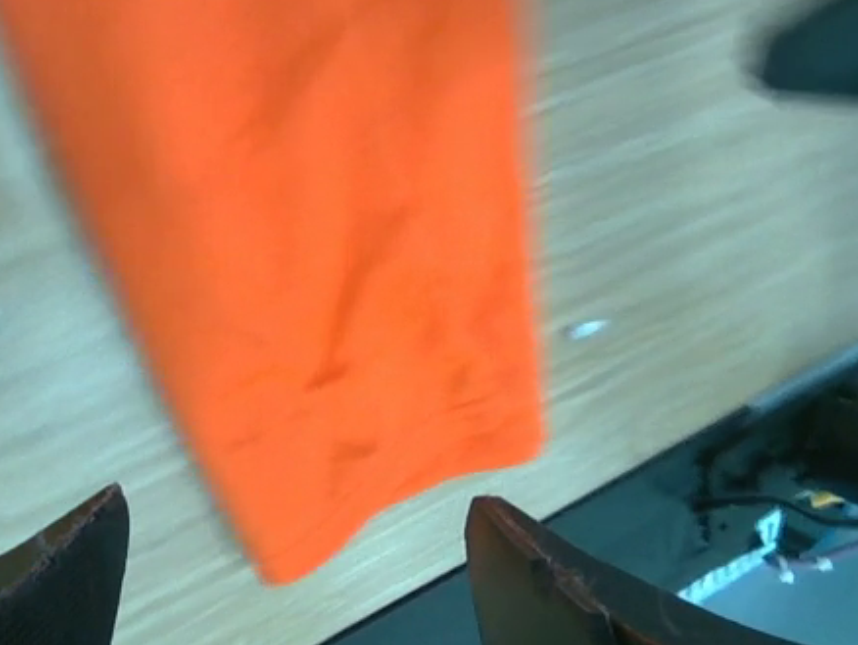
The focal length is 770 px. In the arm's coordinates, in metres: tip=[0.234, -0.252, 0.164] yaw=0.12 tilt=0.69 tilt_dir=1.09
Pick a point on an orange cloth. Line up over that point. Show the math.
Orange cloth: at (281, 120)
Where the gripper would land: (134, 348)
Offset right in the image ≈ 0.054 m
Offset up in the image ≈ 0.077 m
Image right, in the arm's axes = (cos(yaw), sin(yaw)) = (cos(0.12), sin(0.12)) = (0.993, 0.120)
Image up, in the arm's axes = (-sin(yaw), cos(yaw)) = (-0.120, 0.993)
Move = offset right × image right + offset up × image up = 0.054 × (0.993, 0.120) + 0.077 × (-0.120, 0.993) = (0.044, 0.083) m
New position = tip + move = (0.234, -0.252) + (0.044, 0.083) = (0.278, -0.169) m
Distance to move = √(0.044² + 0.083²) = 0.094 m
Lined up to begin with (within 0.02 m)? 0.094 ≥ 0.02, so no
